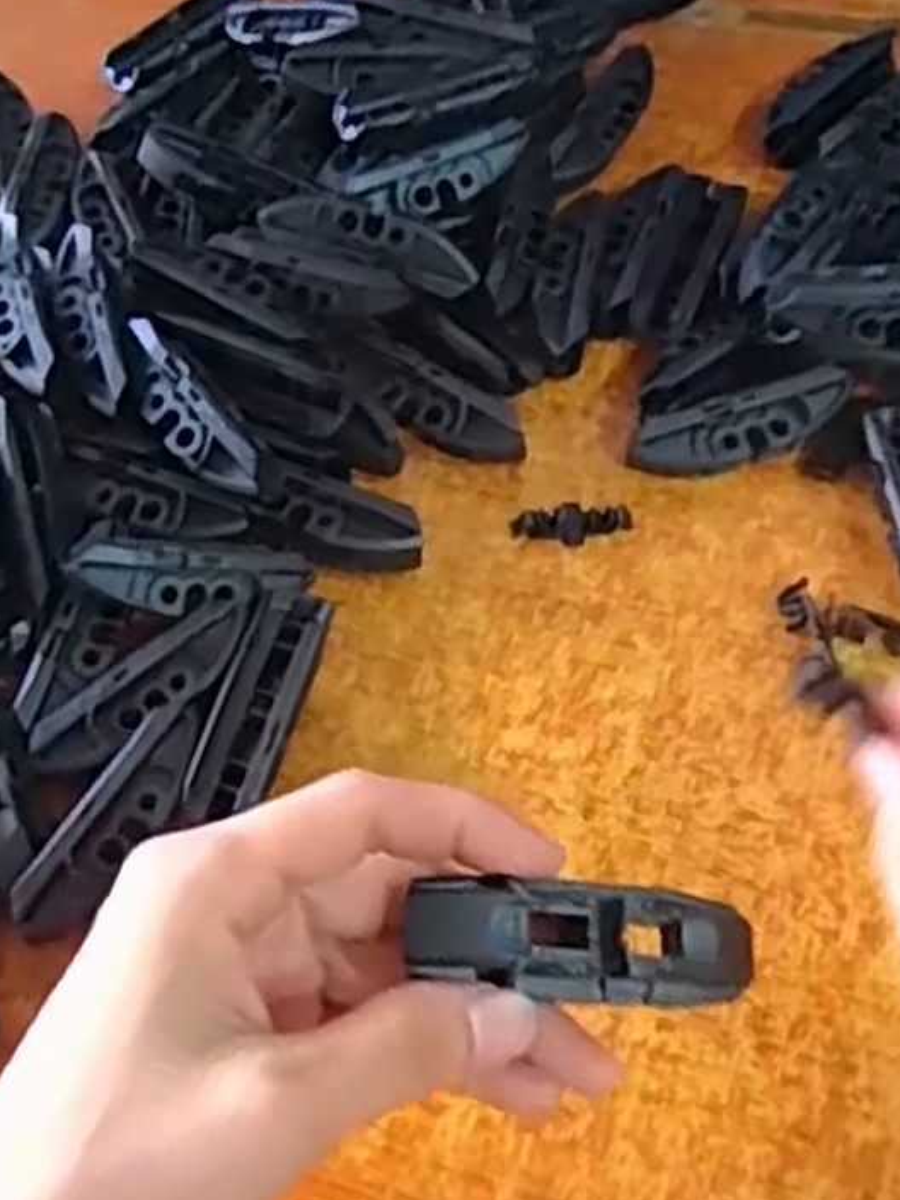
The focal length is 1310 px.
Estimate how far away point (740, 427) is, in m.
0.401
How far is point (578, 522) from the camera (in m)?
0.401
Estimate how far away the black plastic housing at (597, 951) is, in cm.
25.3
